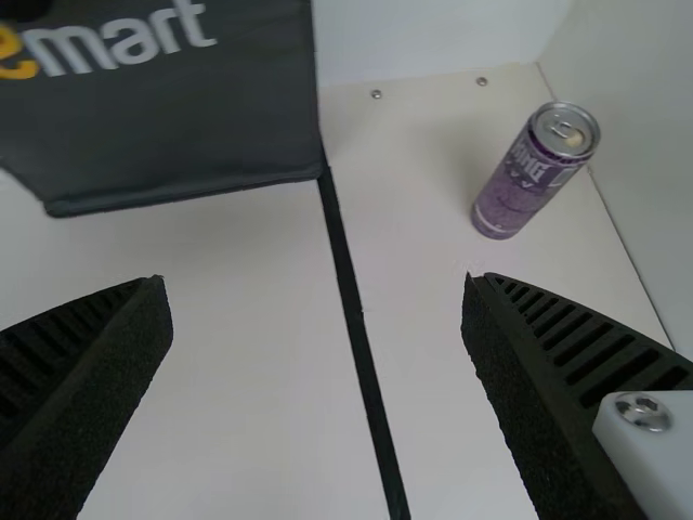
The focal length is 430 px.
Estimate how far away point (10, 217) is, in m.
0.442
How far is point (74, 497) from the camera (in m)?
0.072
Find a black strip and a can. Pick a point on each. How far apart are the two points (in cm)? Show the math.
Black strip: at (386, 455), depth ≈ 37.7 cm
Can: at (559, 138), depth ≈ 33.0 cm
Gap across the image ≈ 29.9 cm
Depth gap = 37.7 − 33.0 = 4.7 cm
Total distance = √(gap across the image² + depth gap²) = √(29.9² + 4.7²) = 30.3 cm
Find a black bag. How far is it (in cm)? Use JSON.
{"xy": [138, 102], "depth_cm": 32.9}
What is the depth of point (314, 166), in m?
0.471
